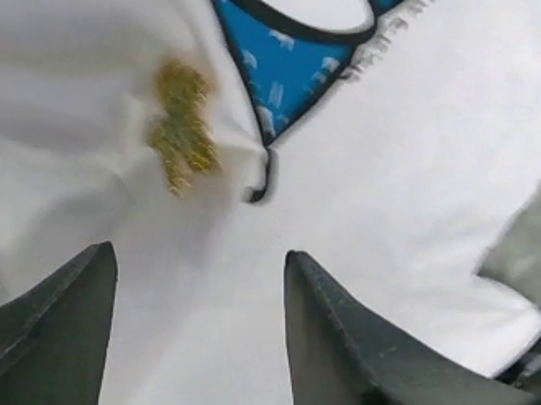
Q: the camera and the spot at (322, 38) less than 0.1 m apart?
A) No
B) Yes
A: A)
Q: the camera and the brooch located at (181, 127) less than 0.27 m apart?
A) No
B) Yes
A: B)
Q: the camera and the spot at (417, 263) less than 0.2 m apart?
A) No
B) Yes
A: A)
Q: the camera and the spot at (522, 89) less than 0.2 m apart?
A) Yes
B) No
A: B)
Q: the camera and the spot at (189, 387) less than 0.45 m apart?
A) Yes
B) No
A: A)
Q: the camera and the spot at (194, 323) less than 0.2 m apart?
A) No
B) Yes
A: A)
